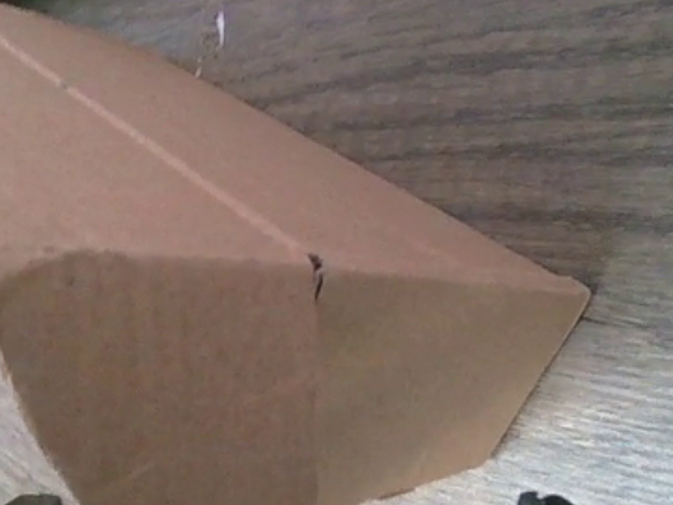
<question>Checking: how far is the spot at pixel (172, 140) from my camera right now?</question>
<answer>~13.7 cm</answer>
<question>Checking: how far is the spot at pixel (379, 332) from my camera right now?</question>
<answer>~10.9 cm</answer>
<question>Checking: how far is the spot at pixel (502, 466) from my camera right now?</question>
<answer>~17.9 cm</answer>
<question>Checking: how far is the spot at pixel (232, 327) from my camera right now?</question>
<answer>~8.3 cm</answer>
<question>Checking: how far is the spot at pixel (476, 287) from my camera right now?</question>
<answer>~12.7 cm</answer>
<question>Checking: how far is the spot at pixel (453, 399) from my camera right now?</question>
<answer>~14.2 cm</answer>
